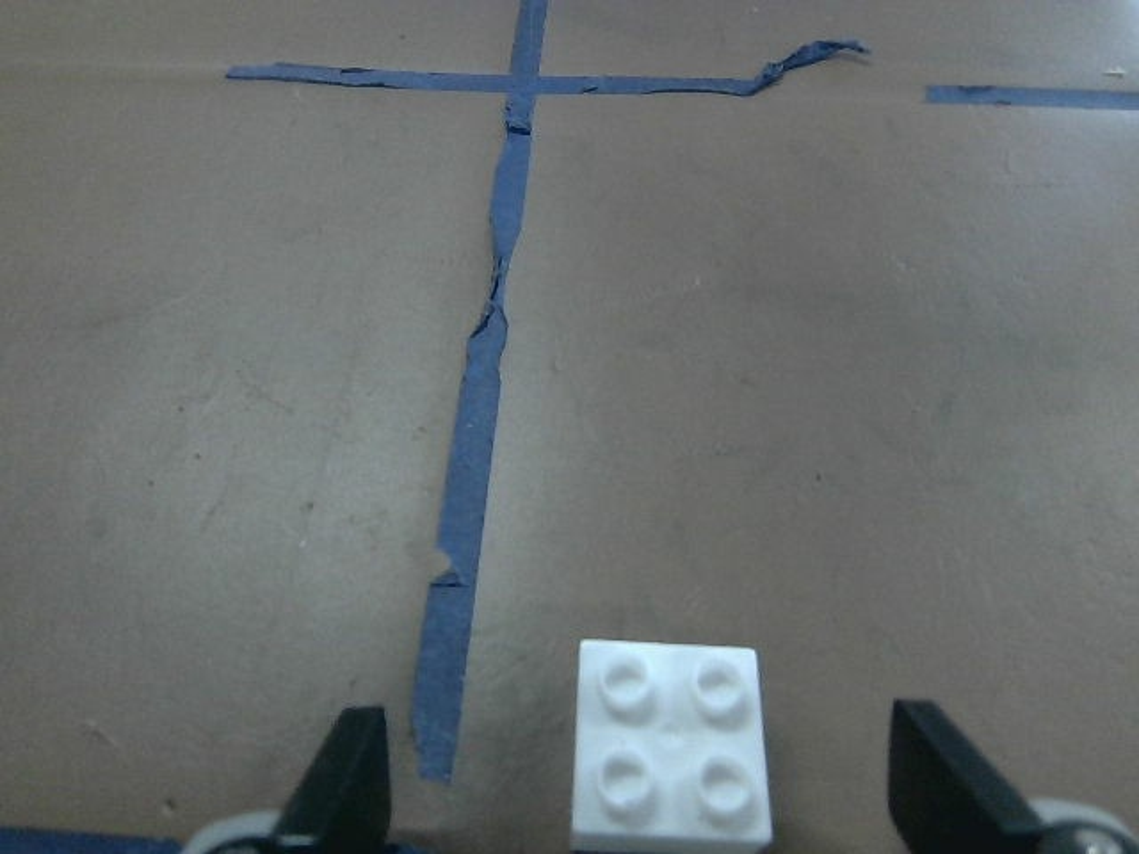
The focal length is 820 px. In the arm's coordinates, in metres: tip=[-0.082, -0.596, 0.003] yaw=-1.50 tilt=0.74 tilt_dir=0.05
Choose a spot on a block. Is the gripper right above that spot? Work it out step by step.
Block: pixel (670, 764)
Where the gripper would land: (635, 730)
Error right in the image ≈ 0.003 m
Error up in the image ≈ -0.012 m
Image right, in the arm's axes = (cos(yaw), sin(yaw)) = (cos(-1.50), sin(-1.50)) = (0.071, -0.997)
Image up, in the arm's axes = (-sin(yaw), cos(yaw)) = (0.997, 0.071)
Move = error right · image right + error up · image up = 0.003 · (0.071, -0.997) + (-0.012) · (0.997, 0.071) = (-0.012, -0.004) m
Goal = tip + move = (-0.082, -0.596) + (-0.012, -0.004) = (-0.094, -0.600) m
Distance to move = √((-0.012)² + (-0.004)²) = 0.013 m
Lined up (within 0.02 m)? 0.013 < 0.02, so yes
